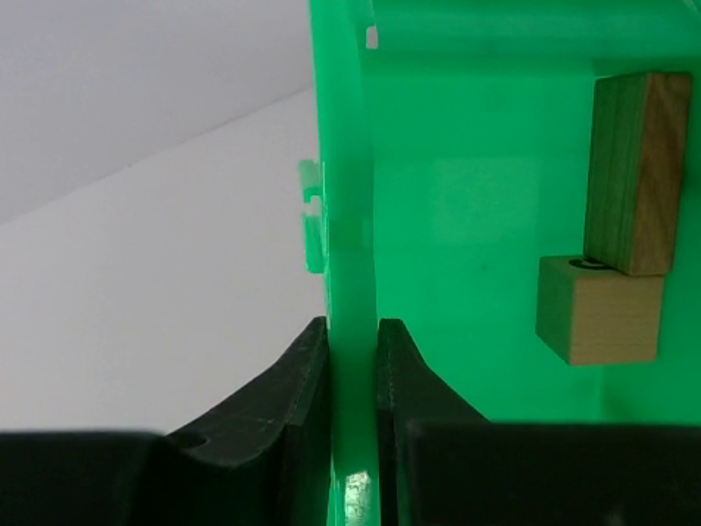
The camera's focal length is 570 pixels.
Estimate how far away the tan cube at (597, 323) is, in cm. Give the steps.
True span ≈ 3.3 cm
Endpoints: (595, 365), (601, 271)
Apparent span = √((601 − 595)² + (365 − 271)²) = 94 px
Depth = focal length × true span ÷ apparent span = 570 × 3.3 ÷ 94 = 20.0 cm
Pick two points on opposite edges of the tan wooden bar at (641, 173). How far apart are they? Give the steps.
True span ≈ 3.3 cm
Endpoints: (590, 170), (682, 176)
Apparent span = √((682 − 590)² + (176 − 170)²) = 92 px
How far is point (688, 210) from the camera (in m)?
0.181
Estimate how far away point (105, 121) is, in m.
0.701
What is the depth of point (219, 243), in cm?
73.2
